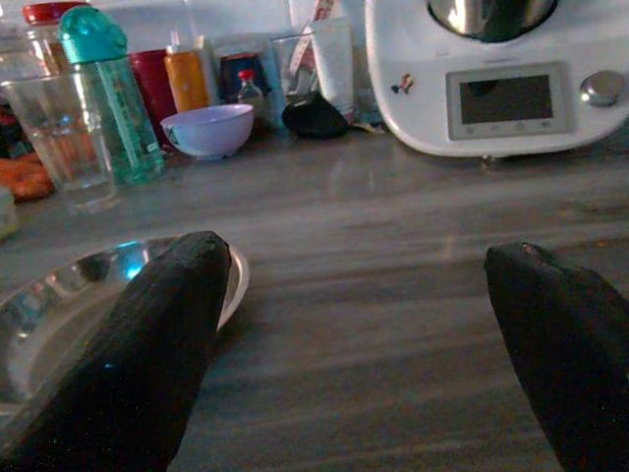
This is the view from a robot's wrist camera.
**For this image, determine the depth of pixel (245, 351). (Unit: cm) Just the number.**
20.8

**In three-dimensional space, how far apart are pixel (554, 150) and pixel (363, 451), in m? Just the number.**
0.361

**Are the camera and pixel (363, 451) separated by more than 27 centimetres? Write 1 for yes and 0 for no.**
0

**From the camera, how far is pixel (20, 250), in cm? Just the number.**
37.0

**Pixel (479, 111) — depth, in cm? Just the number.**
40.4

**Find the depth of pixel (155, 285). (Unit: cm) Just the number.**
7.0

